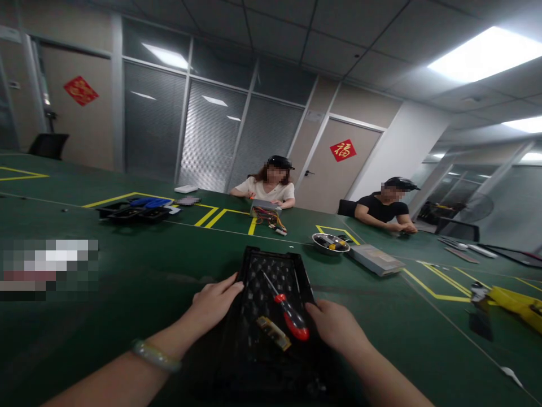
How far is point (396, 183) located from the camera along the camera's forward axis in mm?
1368

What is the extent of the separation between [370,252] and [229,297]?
2.110 feet

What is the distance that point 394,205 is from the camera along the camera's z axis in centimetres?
154.3

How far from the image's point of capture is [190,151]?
3.881 m

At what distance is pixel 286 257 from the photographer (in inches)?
21.74

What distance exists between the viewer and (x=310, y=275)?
53.6 cm

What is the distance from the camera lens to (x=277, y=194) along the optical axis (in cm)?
143.5

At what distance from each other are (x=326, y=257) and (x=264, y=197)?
0.921 m

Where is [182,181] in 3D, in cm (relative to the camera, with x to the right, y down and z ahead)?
(-185.4, -60.6, 386.0)

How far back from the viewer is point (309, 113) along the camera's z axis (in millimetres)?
2745

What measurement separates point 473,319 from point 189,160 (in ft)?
15.165

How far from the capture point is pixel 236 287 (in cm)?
35.0

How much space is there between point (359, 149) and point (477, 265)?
2724 millimetres

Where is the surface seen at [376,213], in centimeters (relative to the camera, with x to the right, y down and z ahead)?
(105.6, 13.3, 168.1)

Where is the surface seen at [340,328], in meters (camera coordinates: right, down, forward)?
(0.120, 0.282, 0.284)

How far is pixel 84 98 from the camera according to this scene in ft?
10.930
